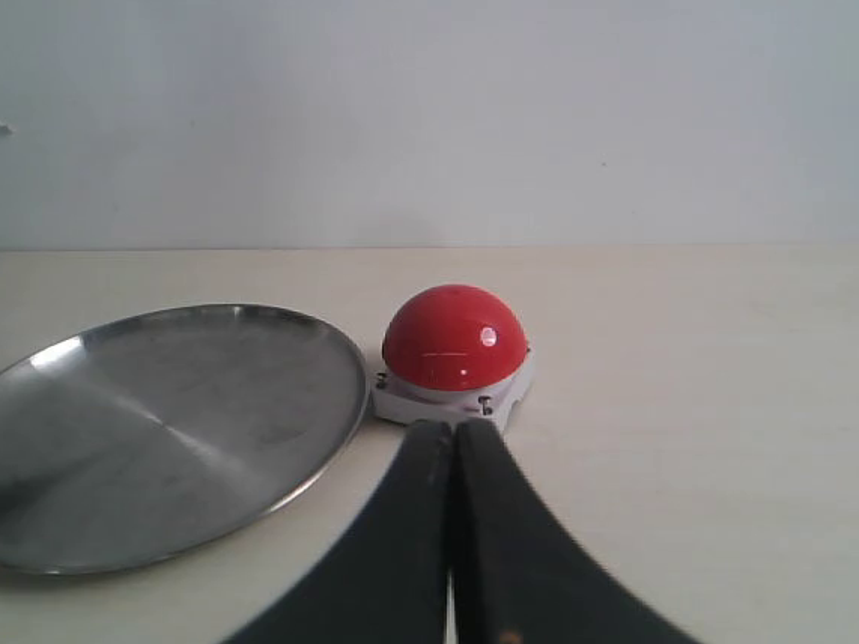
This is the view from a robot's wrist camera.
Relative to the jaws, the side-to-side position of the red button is 0.3 inches to the right.
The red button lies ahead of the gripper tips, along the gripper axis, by 12.0 inches.
